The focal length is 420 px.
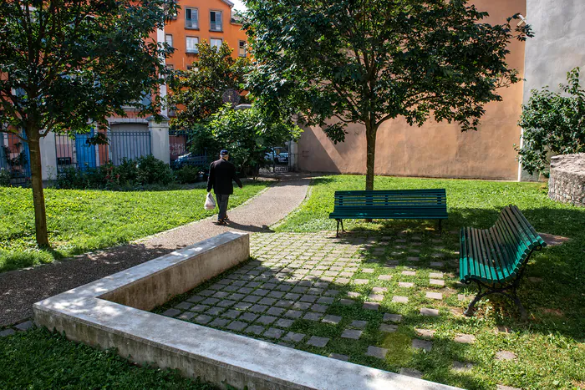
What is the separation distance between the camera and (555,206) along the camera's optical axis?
32.4 ft

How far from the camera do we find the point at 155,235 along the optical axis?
8539 mm

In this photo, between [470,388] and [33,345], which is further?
[33,345]

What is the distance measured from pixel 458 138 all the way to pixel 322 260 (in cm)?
1272

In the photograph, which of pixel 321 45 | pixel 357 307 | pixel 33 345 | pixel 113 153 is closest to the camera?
pixel 33 345

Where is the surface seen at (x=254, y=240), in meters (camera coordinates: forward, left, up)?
(8.41, 0.76, -0.90)

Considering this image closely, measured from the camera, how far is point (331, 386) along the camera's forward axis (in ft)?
8.61

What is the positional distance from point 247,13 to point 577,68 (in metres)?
10.5

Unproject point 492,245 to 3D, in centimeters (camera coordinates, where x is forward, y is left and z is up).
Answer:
(546, -260, -65)

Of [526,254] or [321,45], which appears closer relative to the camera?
[526,254]

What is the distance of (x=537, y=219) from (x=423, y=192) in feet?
8.32

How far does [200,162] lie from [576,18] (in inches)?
581

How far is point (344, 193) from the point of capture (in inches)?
340

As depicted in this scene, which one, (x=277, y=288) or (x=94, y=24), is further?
(x=94, y=24)

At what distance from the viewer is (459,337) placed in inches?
157

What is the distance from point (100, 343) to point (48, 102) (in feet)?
14.9

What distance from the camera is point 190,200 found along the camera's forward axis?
40.0 feet

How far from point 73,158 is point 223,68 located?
550 inches

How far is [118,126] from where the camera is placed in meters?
24.4

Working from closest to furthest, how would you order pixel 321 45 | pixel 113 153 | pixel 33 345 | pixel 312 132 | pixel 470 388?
pixel 470 388 < pixel 33 345 < pixel 321 45 < pixel 113 153 < pixel 312 132

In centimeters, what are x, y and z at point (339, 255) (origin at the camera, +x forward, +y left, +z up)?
(696, -78, -101)

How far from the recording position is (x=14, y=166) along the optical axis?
49.0ft

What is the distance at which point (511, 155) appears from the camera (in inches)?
635
